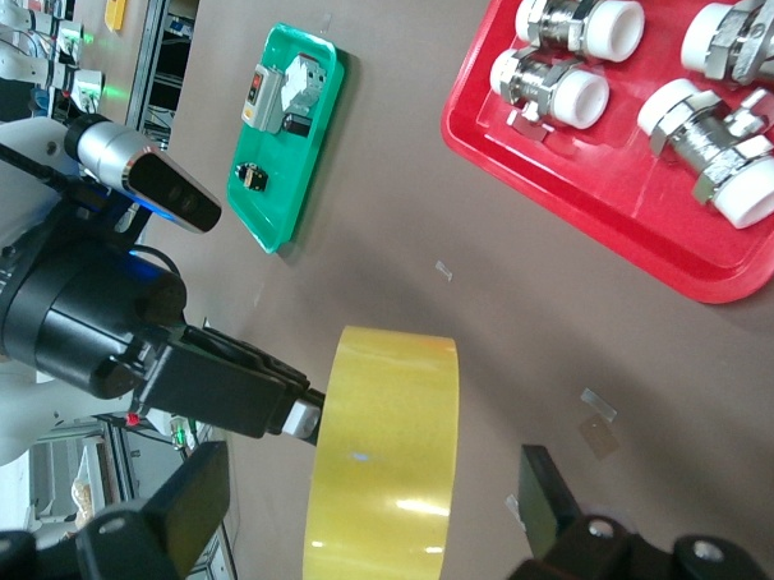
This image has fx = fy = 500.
Is the pointing axis of your fingers within 2.3cm of the tape seen at (378, 512)? Return a boolean.

false

How far is the red tray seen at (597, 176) from where the fingertips are?

around 32.3cm

